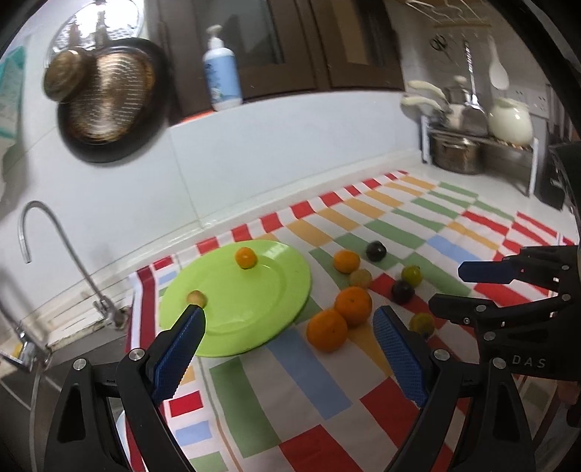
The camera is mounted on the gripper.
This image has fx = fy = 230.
**Question:** Estimate the distance from the camera to point 298,335. I need it in cm.
**Answer:** 23.0 cm.

**Question:** Point 460,220 and point 373,194: distance in cm?
**Answer:** 21.2 cm.

**Question:** How far do you reckon point 309,170 is from point 471,314 in cm?
**Answer:** 44.5 cm.

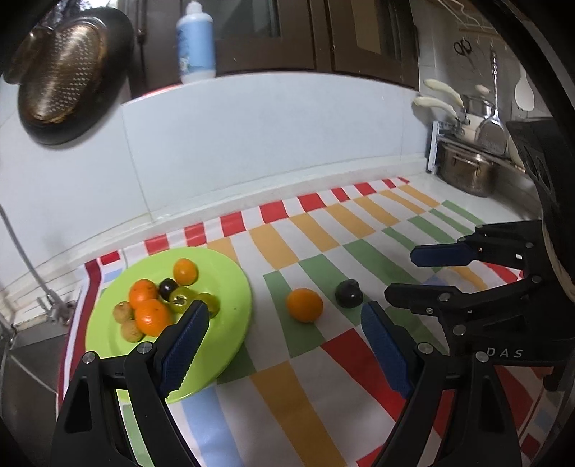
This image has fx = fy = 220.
**Question:** Estimate the distance from the camera to point 157,162. I need it in cm.
**Answer:** 27.8 cm.

**Question:** Point 460,175 and point 157,162: distance in cm?
**Answer:** 67.9 cm.

**Question:** How far do you reckon point 449,193 is from point 265,200 in cm?
**Answer:** 44.3 cm.

